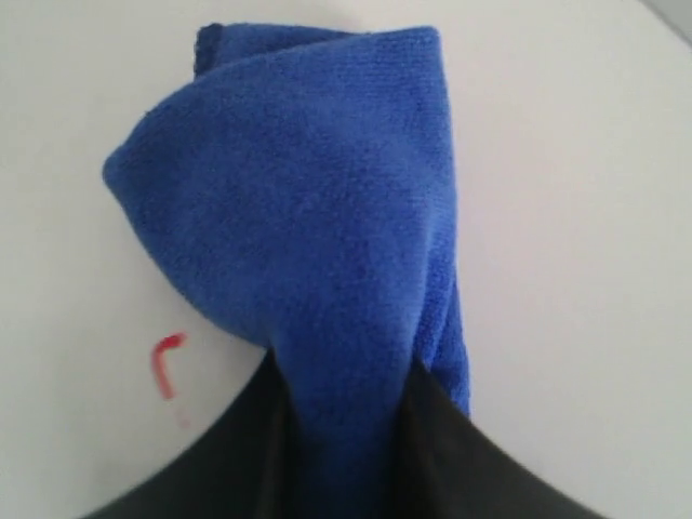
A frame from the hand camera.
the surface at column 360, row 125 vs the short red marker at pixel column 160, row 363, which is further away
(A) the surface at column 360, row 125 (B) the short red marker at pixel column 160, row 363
B
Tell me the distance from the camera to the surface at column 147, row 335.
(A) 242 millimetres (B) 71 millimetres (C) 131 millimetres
C
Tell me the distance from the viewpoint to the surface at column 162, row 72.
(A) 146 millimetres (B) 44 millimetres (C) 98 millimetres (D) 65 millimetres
A
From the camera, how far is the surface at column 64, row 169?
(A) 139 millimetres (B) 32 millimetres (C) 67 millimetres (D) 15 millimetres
A
